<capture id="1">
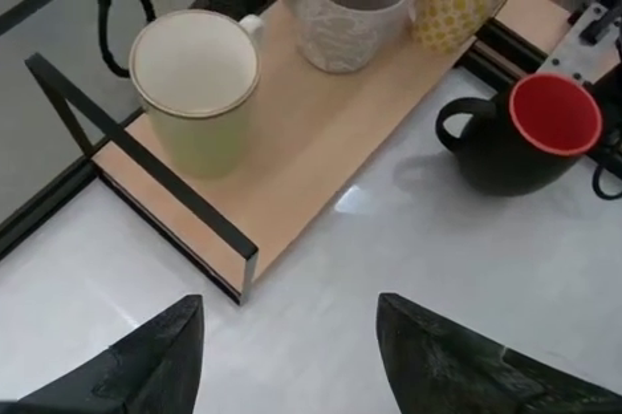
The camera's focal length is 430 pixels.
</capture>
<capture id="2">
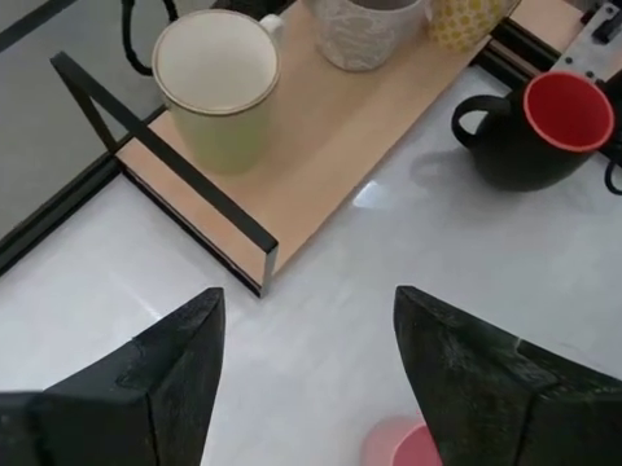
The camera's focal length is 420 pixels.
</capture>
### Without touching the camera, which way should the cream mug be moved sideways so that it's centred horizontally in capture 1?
right

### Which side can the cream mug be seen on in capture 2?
left

